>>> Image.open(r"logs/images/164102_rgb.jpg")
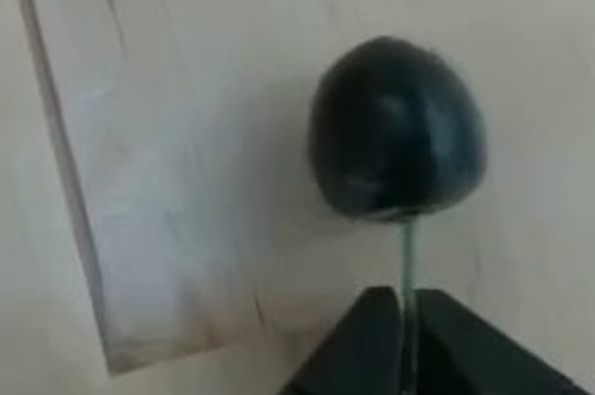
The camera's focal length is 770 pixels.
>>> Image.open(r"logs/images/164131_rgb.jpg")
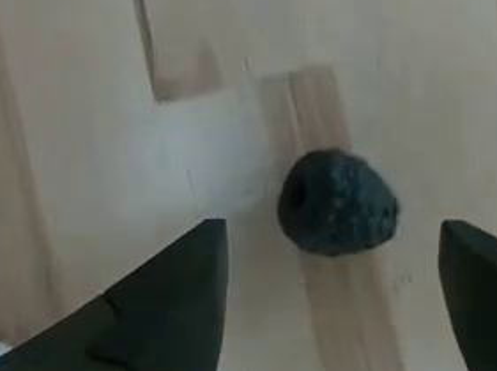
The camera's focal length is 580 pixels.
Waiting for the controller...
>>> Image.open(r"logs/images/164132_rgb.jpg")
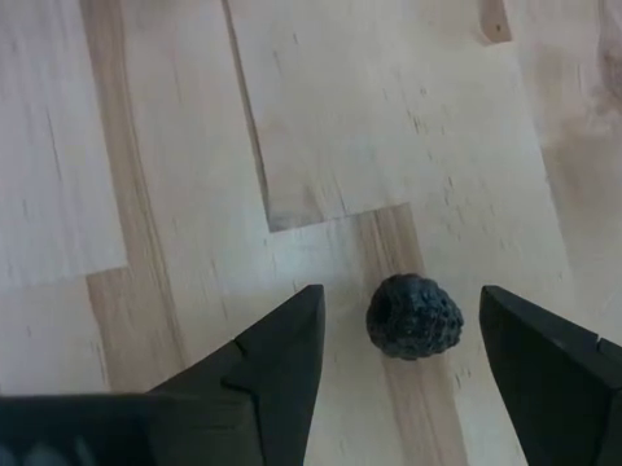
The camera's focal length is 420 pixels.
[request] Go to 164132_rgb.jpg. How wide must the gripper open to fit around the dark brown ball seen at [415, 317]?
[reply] 2.6 centimeters wide.
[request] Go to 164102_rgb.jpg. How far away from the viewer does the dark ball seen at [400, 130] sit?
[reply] It's about 10.2 centimeters away.
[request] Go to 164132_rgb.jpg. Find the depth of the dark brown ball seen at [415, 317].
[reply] It's roughly 11.1 centimeters from the lens.
